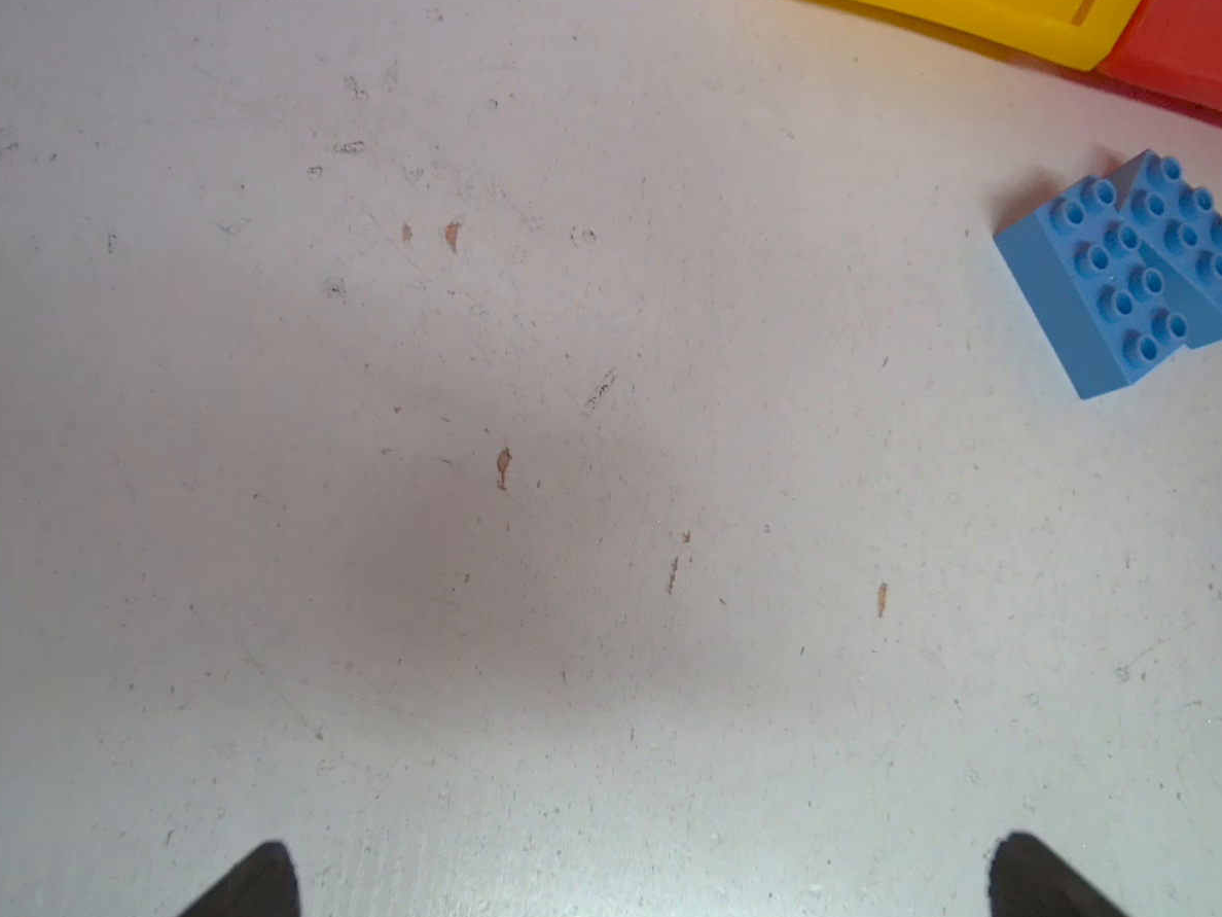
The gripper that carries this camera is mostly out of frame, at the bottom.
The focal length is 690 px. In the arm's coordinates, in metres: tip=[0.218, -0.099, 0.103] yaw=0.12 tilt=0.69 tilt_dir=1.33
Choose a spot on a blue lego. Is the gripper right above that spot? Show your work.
Blue lego: pixel (1214, 266)
Spot straight below the gripper: (532, 757)
Gap right in the picture ≈ 0.228 m
Gap up in the picture ≈ 0.146 m
Picture right, in the arm's axes = (cos(yaw), sin(yaw)) = (cos(0.12), sin(0.12)) = (0.993, 0.120)
Picture up, in the arm's axes = (-sin(yaw), cos(yaw)) = (-0.120, 0.993)
Move = gap right × picture right + gap up × picture up = 0.228 × (0.993, 0.120) + 0.146 × (-0.120, 0.993) = (0.209, 0.172) m
New position = tip + move = (0.218, -0.099) + (0.209, 0.172) = (0.427, 0.073) m
Distance to move = √(0.209² + 0.172²) = 0.271 m
Lined up (within 0.02 m)? 0.271 ≥ 0.02, so no
